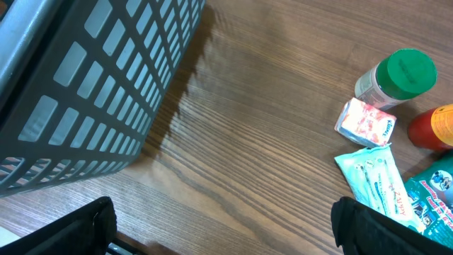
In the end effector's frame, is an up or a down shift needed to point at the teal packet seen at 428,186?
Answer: Shift down.
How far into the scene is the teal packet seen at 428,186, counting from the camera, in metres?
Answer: 0.331 m from the camera.
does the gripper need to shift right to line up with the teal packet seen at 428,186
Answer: yes
